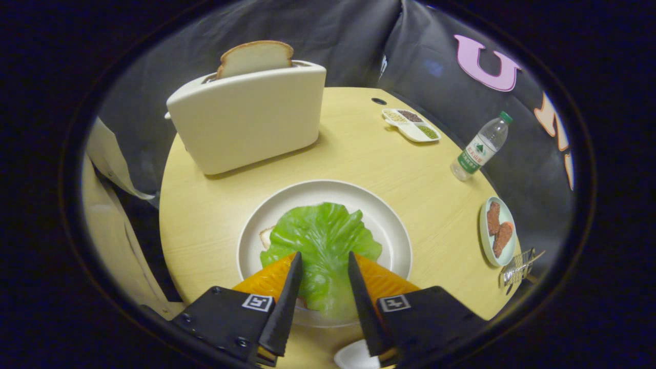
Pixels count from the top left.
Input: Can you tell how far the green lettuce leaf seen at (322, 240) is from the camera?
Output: About 0.151 m.
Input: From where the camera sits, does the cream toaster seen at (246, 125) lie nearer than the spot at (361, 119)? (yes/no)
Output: Yes.
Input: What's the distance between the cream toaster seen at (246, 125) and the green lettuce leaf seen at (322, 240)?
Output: About 0.178 m.
